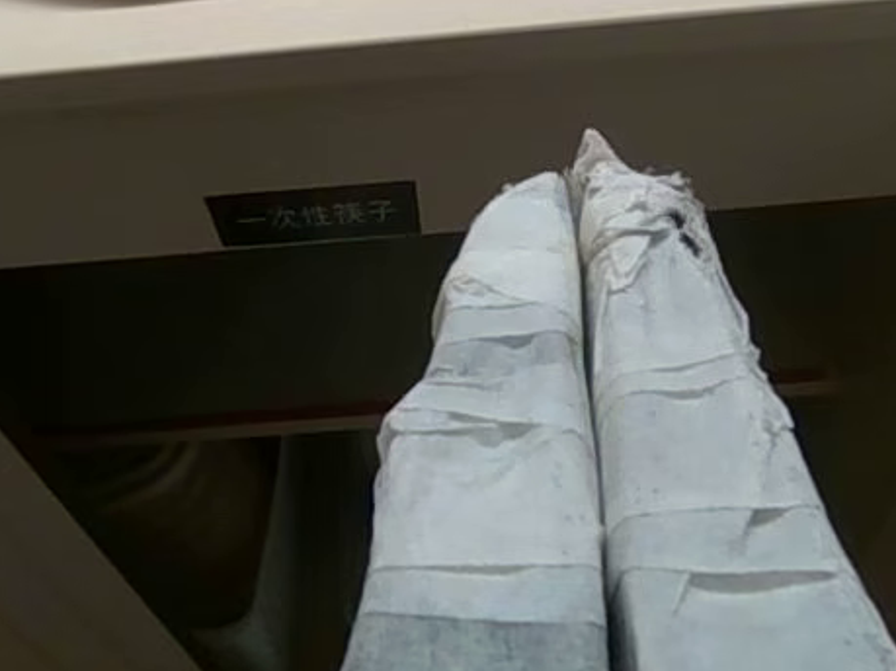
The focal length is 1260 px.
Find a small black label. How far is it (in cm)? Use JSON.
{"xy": [317, 213], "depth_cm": 39.8}
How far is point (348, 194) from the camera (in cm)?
38.7
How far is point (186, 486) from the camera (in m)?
0.87
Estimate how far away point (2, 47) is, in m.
0.34
